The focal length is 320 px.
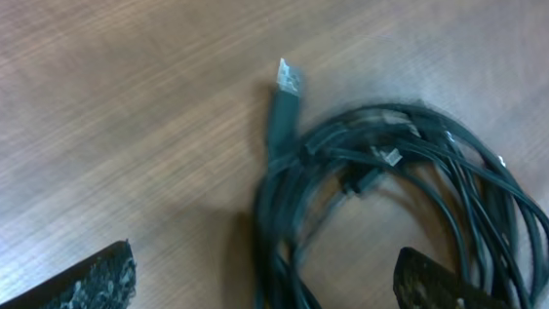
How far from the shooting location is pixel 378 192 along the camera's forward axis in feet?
0.510

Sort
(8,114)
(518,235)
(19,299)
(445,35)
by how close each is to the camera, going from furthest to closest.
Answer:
(445,35), (518,235), (8,114), (19,299)

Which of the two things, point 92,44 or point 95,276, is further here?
point 92,44

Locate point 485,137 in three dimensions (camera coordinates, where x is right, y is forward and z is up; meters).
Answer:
(0.116, 0.175, 0.009)

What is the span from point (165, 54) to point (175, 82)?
1.6 cm

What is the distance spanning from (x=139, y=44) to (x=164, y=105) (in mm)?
34

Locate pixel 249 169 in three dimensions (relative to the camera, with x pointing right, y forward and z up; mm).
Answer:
(-12, 146, -7)

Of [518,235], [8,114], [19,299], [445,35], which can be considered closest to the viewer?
[19,299]

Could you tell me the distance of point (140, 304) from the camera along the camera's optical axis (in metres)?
0.125

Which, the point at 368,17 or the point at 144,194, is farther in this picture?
the point at 368,17

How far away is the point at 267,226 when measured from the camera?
5.45 inches

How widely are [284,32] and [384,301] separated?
14.0 cm

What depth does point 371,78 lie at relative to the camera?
170 millimetres

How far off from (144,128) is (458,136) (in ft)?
0.524

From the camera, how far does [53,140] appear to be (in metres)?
0.132

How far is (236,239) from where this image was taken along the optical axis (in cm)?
13.8

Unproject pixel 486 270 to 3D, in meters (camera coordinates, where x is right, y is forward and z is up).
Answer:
(0.101, 0.153, -0.055)

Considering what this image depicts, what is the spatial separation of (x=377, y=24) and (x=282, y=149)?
0.095 metres

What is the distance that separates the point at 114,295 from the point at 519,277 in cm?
16.6

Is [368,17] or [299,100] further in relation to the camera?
[368,17]

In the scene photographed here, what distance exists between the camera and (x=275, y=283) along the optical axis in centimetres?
13.3

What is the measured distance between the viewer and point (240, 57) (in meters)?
0.158

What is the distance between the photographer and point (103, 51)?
14.5 centimetres
